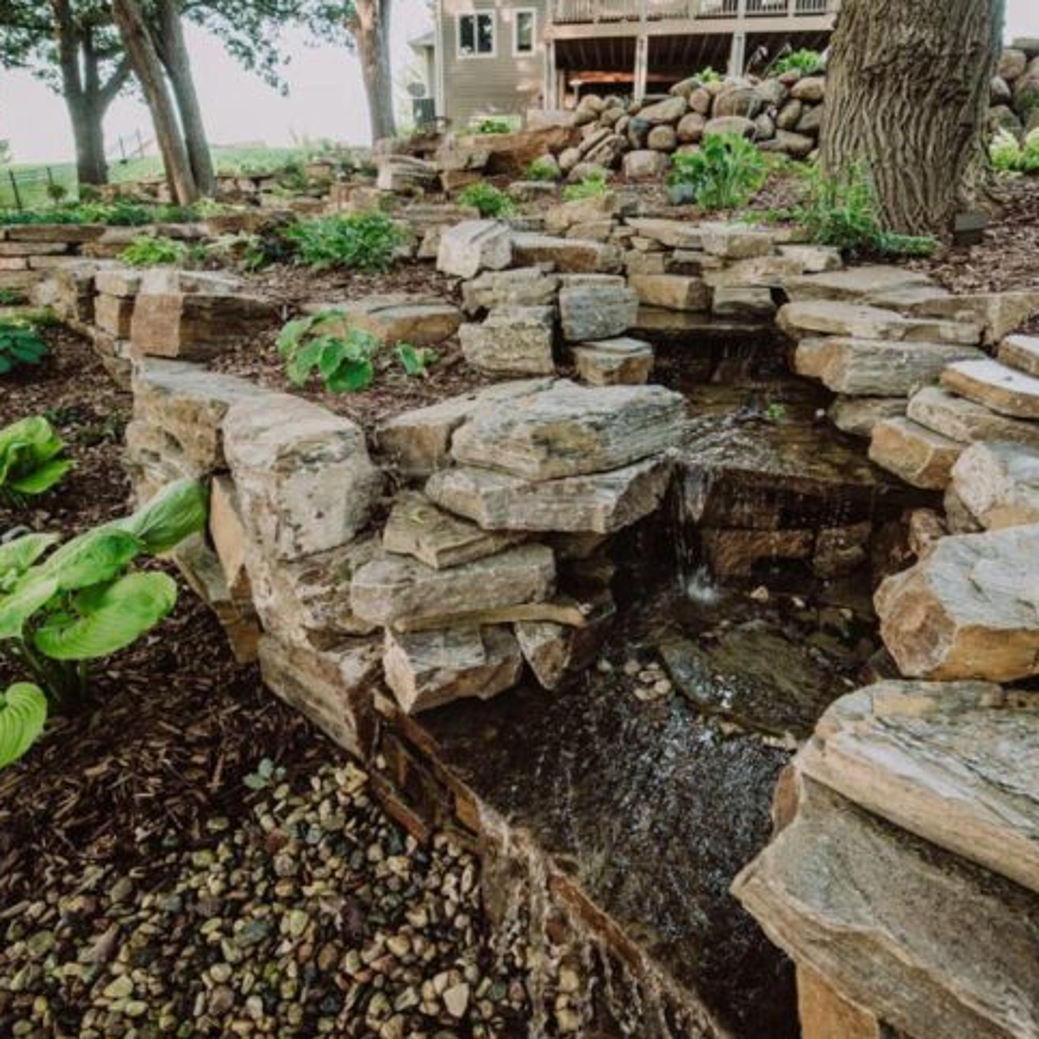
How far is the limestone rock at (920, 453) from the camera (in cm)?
265.2
